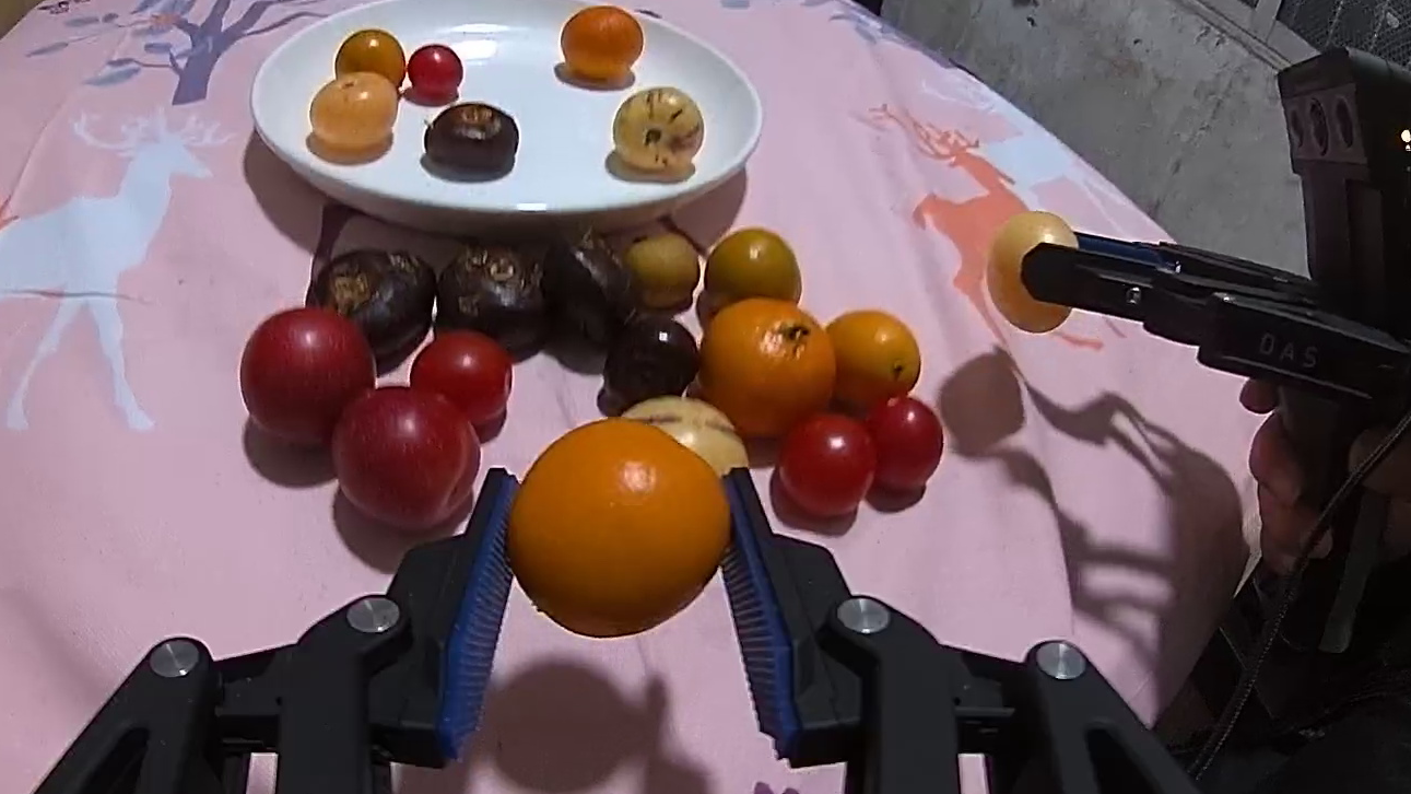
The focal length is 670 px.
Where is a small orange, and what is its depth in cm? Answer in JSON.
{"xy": [622, 513], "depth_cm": 9.6}
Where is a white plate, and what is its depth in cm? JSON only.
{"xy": [561, 177], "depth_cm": 30.3}
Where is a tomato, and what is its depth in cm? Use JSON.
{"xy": [829, 450], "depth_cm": 18.9}
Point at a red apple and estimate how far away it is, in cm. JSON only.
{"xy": [306, 360], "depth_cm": 16.9}
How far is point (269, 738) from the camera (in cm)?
6.1
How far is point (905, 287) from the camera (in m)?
0.29
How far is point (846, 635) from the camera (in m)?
0.07
